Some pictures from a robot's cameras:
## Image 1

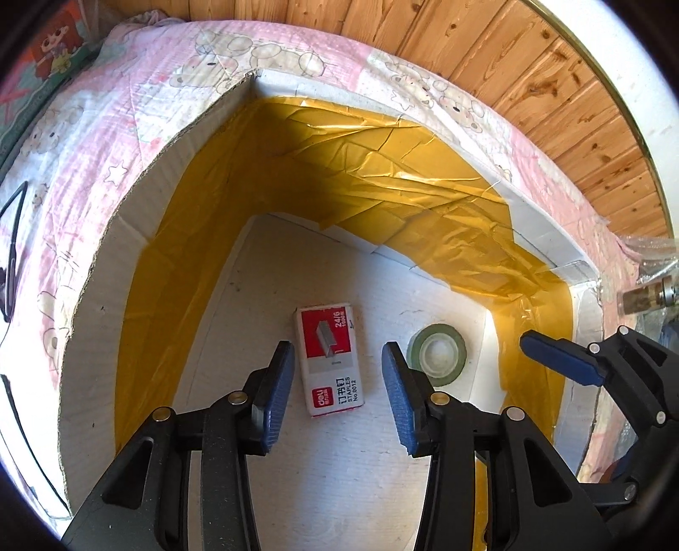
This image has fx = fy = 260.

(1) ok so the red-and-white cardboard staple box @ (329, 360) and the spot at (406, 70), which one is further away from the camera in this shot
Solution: spot at (406, 70)
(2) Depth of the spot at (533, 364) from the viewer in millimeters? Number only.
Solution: 142
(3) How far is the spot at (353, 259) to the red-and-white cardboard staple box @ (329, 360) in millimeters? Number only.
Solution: 74
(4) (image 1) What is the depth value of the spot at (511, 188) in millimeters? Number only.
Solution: 89
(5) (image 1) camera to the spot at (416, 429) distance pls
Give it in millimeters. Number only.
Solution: 67
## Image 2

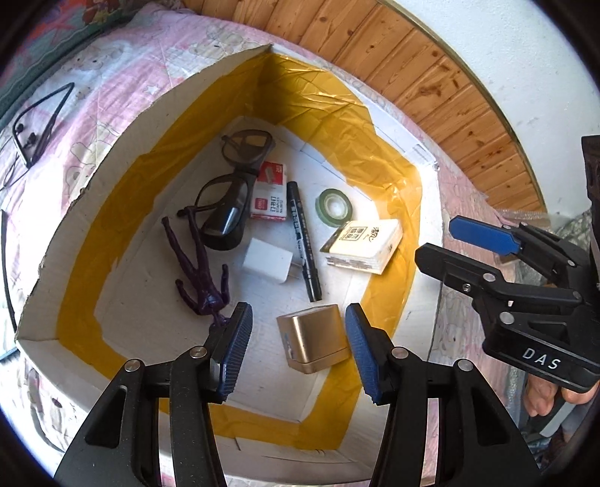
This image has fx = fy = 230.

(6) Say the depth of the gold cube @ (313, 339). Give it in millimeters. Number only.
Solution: 178
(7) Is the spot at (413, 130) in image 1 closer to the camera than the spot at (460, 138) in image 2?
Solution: yep
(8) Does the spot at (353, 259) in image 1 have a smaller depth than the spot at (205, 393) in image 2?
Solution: nope
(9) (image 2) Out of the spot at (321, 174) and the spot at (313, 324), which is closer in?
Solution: spot at (313, 324)
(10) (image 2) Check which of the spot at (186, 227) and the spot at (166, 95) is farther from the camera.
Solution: spot at (186, 227)
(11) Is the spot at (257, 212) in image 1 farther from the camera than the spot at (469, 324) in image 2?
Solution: nope
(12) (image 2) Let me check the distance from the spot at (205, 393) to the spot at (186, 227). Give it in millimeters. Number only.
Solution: 170
